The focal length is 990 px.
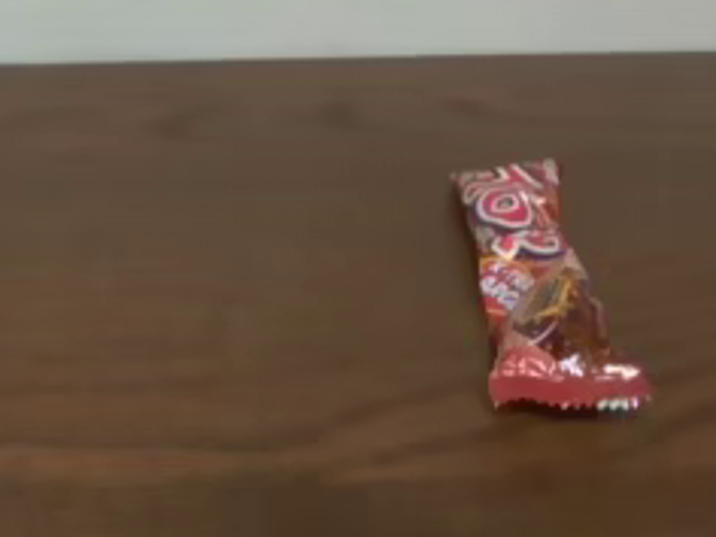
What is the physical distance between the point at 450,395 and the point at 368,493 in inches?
2.22

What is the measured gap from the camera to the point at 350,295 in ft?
1.34

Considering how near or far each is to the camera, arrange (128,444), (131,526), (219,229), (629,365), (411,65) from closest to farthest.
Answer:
(131,526), (128,444), (629,365), (219,229), (411,65)

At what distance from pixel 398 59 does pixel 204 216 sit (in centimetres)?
21.8

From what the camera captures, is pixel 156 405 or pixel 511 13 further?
pixel 511 13

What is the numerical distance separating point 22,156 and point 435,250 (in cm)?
21.4

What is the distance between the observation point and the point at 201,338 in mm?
379

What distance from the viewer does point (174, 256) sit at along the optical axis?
1.385 feet

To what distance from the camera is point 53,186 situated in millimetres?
463

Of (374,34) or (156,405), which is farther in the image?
(374,34)

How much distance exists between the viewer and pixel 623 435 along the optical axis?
35.5 centimetres

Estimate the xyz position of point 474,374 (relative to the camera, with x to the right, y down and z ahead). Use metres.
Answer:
(0.041, 0.038, 0.374)

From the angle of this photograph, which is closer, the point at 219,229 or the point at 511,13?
the point at 219,229

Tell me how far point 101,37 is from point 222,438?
330mm

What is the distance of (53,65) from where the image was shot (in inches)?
22.81

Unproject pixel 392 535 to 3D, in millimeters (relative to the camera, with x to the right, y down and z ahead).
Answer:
(9, 81, 309)

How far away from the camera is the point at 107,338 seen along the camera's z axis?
37.4cm

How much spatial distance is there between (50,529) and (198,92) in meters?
0.32

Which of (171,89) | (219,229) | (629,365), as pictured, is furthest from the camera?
(171,89)

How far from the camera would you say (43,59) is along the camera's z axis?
0.58 m

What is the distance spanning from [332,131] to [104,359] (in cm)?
21.1

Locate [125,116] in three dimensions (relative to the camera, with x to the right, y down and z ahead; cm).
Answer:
(-12.8, -8.3, 52.6)

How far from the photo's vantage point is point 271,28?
0.59m
